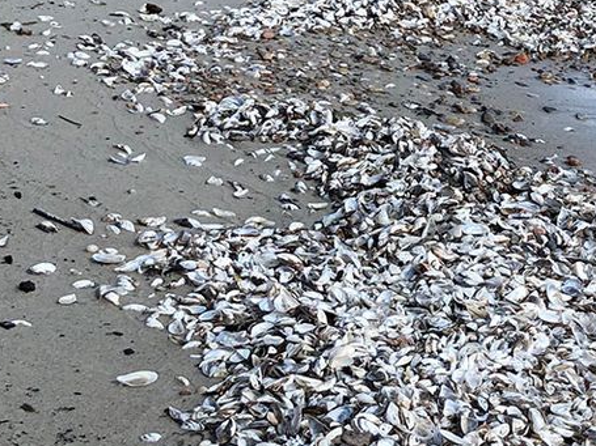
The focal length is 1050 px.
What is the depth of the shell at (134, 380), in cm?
416.4
